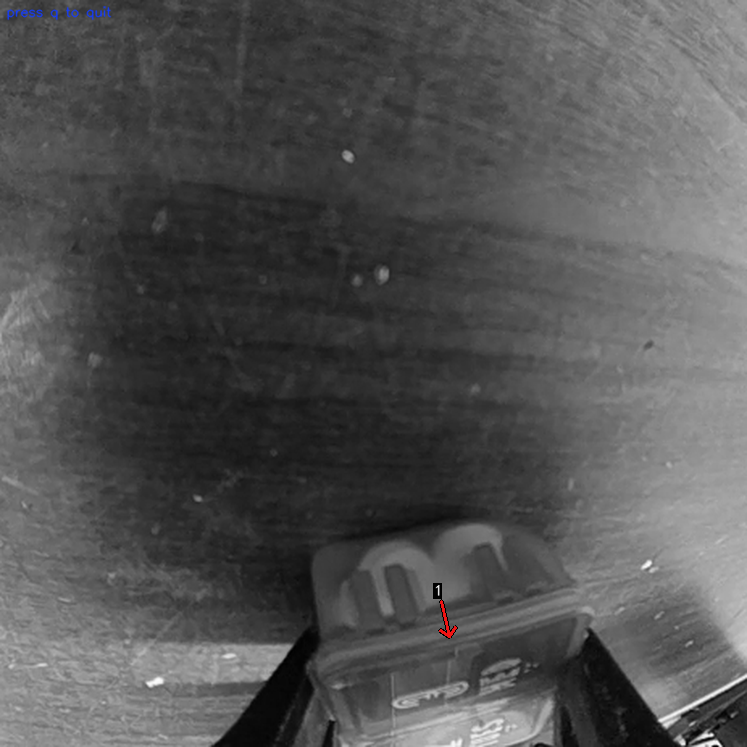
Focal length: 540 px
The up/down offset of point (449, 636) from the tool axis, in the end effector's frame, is 2.7 cm up.
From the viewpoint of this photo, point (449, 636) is 6.8 cm away.
